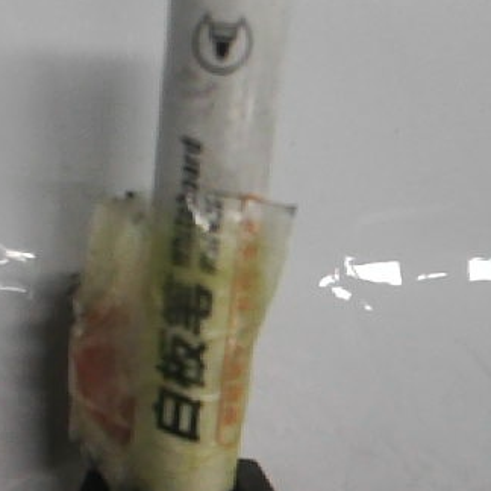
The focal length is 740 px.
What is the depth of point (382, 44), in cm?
13.7
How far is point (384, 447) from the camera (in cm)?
15.0
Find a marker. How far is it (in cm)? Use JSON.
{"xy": [217, 235], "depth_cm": 9.7}
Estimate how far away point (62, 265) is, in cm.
12.2
